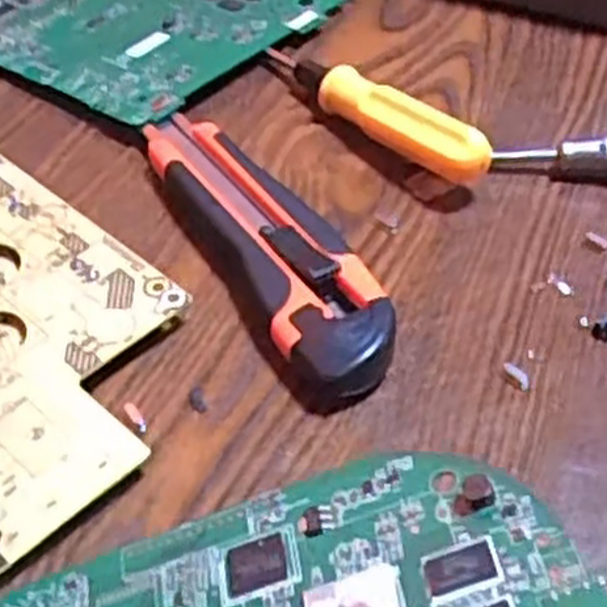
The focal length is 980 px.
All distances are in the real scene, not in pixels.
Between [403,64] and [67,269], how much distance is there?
7.58 inches

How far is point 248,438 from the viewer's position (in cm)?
29.8

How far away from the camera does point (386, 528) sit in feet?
0.668

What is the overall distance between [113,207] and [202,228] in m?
0.044

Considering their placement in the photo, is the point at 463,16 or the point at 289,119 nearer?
the point at 289,119

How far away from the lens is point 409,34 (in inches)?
18.02

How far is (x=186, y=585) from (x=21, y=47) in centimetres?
30.6

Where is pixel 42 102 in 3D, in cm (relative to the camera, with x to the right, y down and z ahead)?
(-11.2, -8.6, 42.0)

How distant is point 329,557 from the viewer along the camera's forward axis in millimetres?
204

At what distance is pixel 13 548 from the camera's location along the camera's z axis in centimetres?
25.9

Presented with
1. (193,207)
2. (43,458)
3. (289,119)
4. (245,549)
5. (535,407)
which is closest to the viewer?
(245,549)

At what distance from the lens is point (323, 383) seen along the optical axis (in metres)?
0.301

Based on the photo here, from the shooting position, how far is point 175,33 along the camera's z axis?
44.6 cm

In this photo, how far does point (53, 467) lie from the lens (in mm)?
277

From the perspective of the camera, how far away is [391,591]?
192mm

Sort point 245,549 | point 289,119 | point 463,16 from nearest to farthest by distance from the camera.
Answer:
point 245,549 → point 289,119 → point 463,16

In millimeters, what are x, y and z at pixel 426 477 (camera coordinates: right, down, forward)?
(26, 37, 209)

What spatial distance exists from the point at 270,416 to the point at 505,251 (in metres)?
0.111

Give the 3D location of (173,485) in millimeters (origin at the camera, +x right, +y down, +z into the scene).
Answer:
(-38, 53, 285)

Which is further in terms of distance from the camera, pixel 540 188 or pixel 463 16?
pixel 463 16

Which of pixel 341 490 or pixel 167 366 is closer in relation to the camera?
pixel 341 490

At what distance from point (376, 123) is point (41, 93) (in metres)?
0.147

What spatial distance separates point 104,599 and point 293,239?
0.150 m
